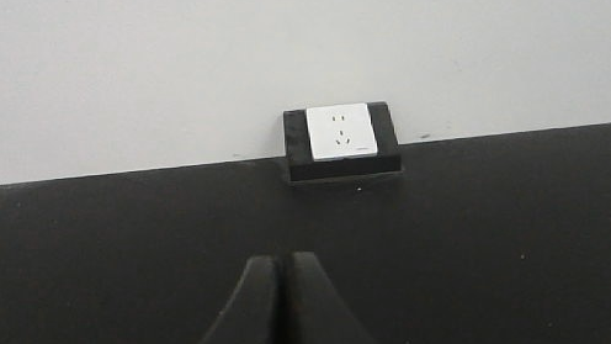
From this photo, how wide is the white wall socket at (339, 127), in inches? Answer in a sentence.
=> Width-wise, the white wall socket at (339, 127) comes in at 3.4 in.
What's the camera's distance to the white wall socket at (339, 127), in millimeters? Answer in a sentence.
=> The range from the camera to the white wall socket at (339, 127) is 806 mm.
